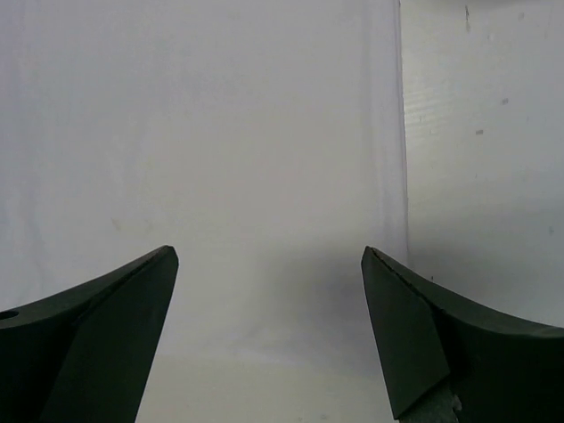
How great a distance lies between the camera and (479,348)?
0.203 ft

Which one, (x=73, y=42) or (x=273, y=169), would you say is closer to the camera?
(x=273, y=169)

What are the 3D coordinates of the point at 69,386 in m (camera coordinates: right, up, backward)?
(-0.047, -0.039, -0.076)

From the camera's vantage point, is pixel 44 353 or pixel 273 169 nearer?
pixel 44 353

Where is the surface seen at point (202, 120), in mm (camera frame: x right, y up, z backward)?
(-61, 70, -268)

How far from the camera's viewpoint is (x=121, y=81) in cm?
28.5

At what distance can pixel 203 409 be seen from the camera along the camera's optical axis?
0.982 feet

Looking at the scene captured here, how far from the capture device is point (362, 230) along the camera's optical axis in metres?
0.24

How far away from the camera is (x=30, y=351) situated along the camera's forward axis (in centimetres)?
6.5

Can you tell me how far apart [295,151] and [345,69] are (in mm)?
64

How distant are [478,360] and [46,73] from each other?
37.4 centimetres

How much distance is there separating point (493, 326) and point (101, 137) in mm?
313

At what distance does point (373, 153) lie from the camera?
236 mm

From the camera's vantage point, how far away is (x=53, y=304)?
8.4 cm

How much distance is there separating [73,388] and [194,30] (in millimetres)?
255

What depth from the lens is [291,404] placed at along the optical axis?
275 millimetres

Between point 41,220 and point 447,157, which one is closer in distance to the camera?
point 447,157

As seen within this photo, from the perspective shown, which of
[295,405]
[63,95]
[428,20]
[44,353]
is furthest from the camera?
[63,95]

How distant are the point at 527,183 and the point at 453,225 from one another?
0.05m

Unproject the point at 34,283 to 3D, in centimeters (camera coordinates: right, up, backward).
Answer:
(-24.3, -7.1, -33.9)

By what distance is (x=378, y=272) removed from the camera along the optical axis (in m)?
0.13

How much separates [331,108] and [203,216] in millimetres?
128

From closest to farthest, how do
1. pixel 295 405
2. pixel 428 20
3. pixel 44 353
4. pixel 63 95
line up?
pixel 44 353 → pixel 428 20 → pixel 295 405 → pixel 63 95
